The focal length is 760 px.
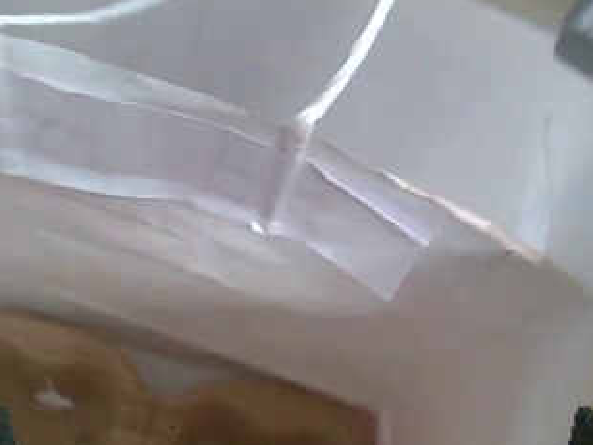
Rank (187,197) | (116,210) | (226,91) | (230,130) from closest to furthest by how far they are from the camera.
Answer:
(230,130) < (187,197) < (116,210) < (226,91)

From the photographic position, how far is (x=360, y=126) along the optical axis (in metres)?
0.49

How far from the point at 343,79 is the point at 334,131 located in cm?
3.7

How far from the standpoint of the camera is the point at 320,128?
48.3 centimetres

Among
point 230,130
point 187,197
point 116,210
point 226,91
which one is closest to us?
point 230,130

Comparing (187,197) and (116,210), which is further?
(116,210)

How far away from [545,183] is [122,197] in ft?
1.18

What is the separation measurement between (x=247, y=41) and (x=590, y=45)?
363mm

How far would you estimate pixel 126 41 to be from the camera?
47.5cm

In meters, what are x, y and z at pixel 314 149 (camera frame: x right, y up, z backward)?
(0.004, 0.018, -0.184)

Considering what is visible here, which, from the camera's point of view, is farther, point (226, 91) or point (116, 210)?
point (226, 91)

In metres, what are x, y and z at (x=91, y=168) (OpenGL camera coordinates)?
(-0.057, 0.015, -0.209)

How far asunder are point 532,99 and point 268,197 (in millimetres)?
375

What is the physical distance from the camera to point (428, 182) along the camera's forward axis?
48.7cm

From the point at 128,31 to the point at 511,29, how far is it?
0.901 ft

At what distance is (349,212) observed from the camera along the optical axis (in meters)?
0.20

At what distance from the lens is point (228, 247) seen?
24.0cm

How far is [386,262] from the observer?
21.7cm

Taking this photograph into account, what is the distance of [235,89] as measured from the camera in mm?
479

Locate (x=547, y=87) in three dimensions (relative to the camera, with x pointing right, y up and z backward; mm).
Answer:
(178, 96, -535)

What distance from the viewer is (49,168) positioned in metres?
0.21
